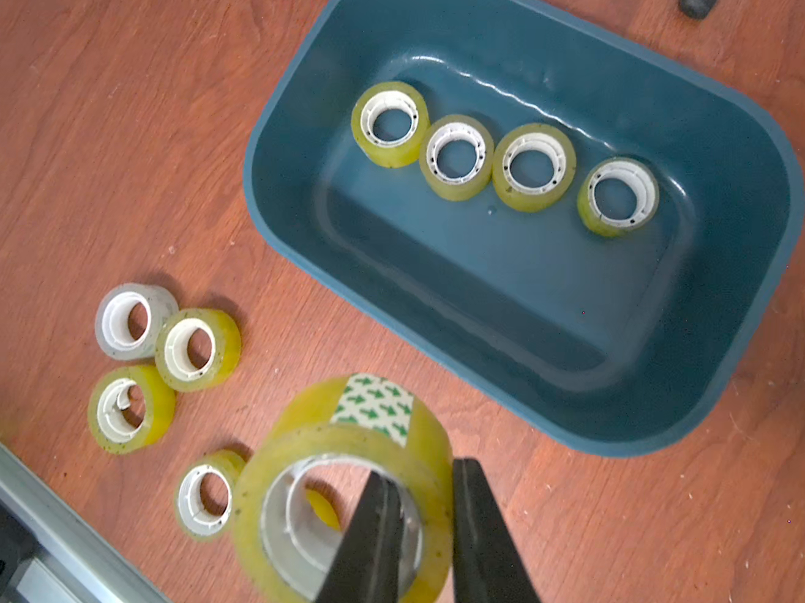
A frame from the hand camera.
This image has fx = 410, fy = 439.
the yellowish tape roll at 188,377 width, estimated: 5.1 cm.
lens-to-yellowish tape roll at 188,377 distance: 25.4 cm.
